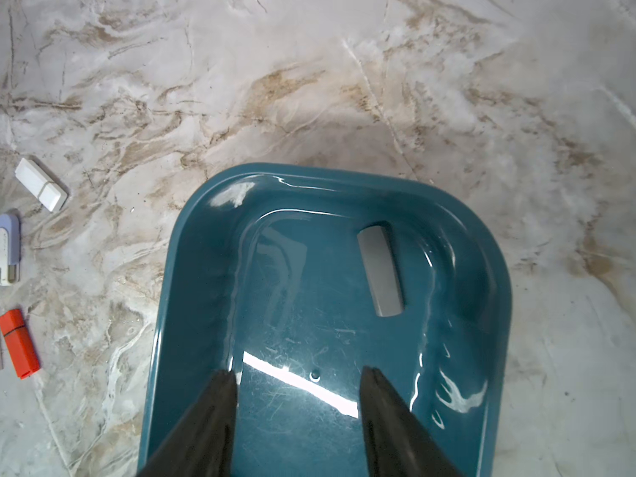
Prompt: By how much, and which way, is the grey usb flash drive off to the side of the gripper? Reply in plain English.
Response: I need to move sideways to line up with the grey usb flash drive, and the move is 0.050 m to the right.

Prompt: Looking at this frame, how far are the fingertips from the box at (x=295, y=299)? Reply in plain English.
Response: The separation between the fingertips and the box measures 0.103 m.

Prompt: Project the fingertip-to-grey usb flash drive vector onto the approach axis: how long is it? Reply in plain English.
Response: Only counting the approach direction, the grey usb flash drive is forward of the fingertip plane by 0.089 m.

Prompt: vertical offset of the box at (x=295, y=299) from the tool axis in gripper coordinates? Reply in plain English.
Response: The gripper's vertical error to the box at (x=295, y=299), expressed in its own frame, is 0.046 m down.

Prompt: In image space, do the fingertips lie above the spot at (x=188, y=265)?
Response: No.

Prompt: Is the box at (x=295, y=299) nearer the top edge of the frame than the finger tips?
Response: Yes.

